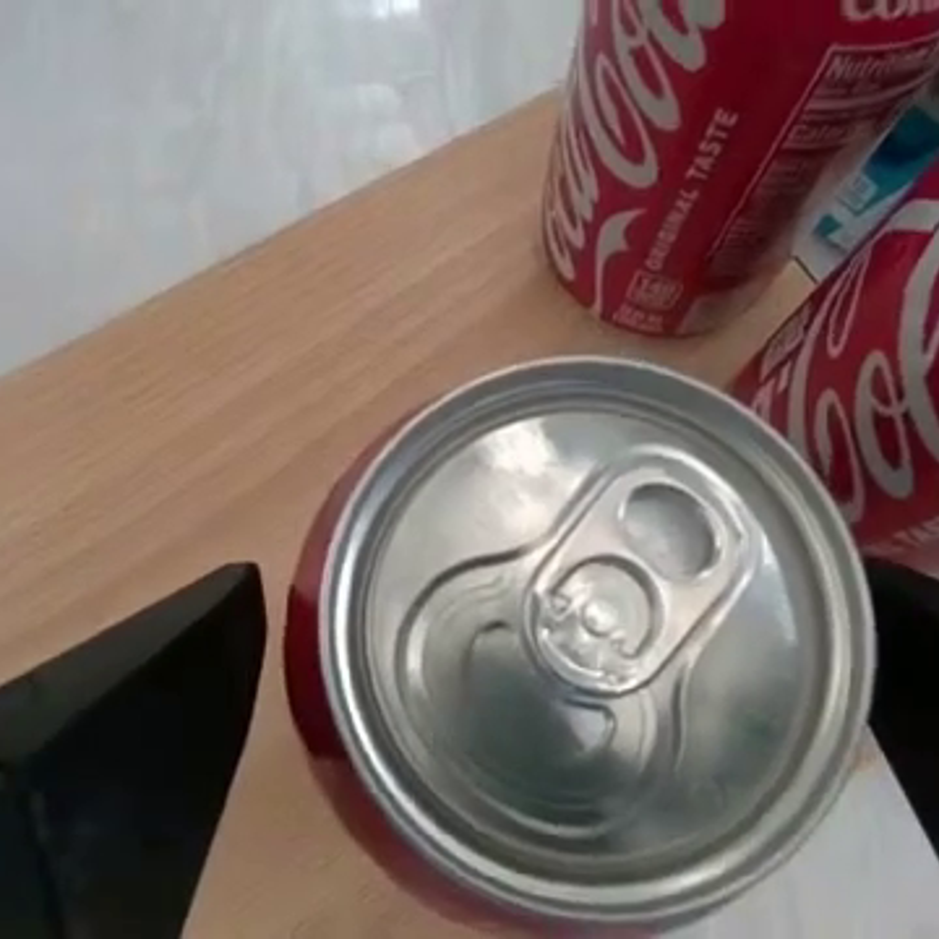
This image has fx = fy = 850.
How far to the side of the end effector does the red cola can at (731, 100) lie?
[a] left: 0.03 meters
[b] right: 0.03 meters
b
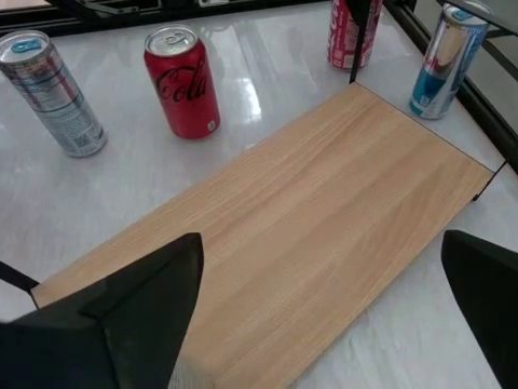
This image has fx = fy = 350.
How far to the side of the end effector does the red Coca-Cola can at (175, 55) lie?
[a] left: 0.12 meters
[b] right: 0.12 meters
a
